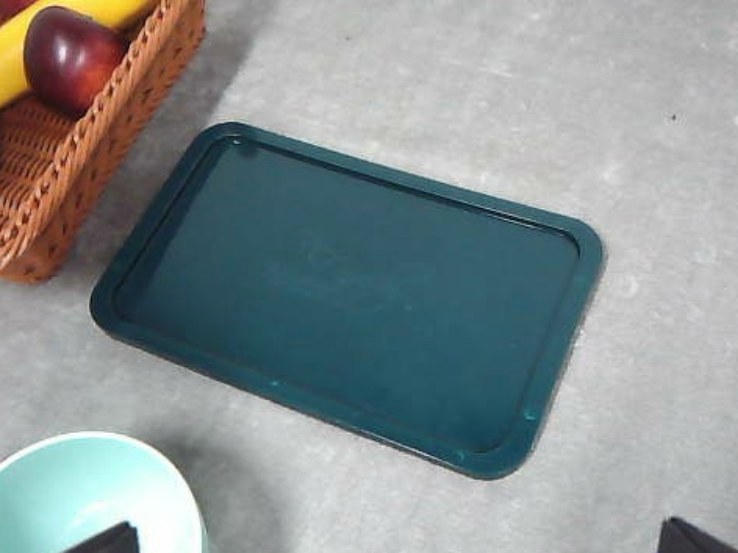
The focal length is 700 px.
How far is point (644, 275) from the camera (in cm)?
39.8
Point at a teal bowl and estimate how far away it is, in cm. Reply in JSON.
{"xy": [71, 485], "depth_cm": 35.1}
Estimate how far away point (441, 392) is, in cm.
37.7
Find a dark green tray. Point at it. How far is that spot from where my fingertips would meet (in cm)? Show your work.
Where the fingertips would meet: pixel (404, 542), depth ≈ 12.3 cm
Dark green tray: pixel (397, 305), depth ≈ 40.2 cm
Forward = object depth - fingertip depth = 40.2 - 12.3 = 27.9 cm
Right of the fingertips ≈ -0.1 cm
Down from the fingertips ≈ -6.8 cm
Total distance = √(forward² + right² + down²) = √(27.9² + (-0.1)² + (-6.8)²) = 28.7 cm
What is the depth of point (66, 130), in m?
0.481
